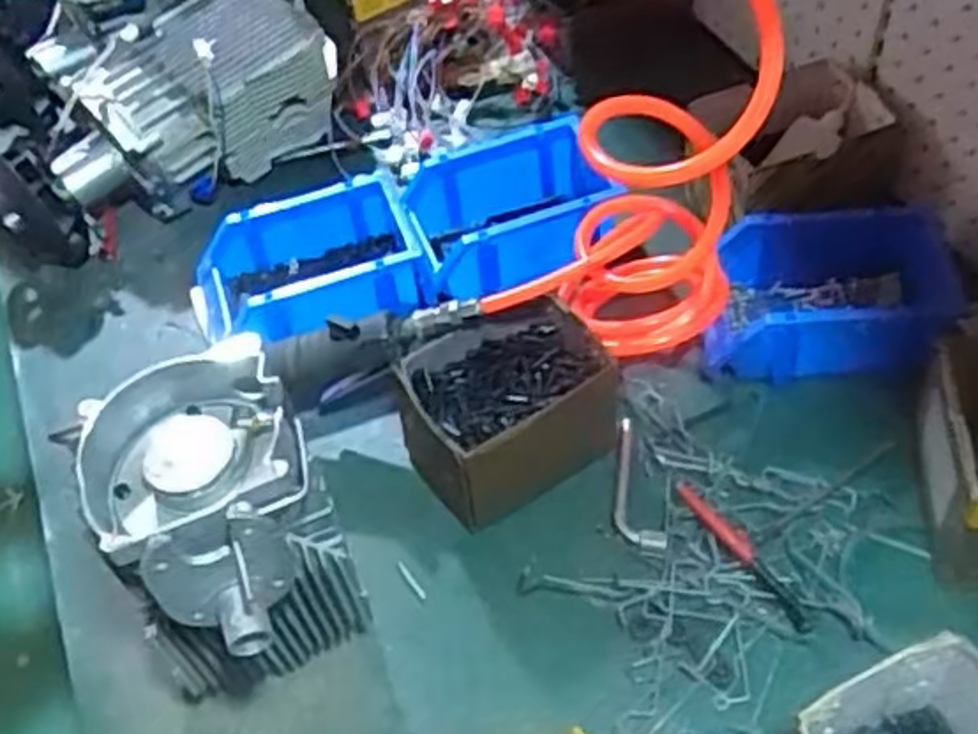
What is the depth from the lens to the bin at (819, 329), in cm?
80.1
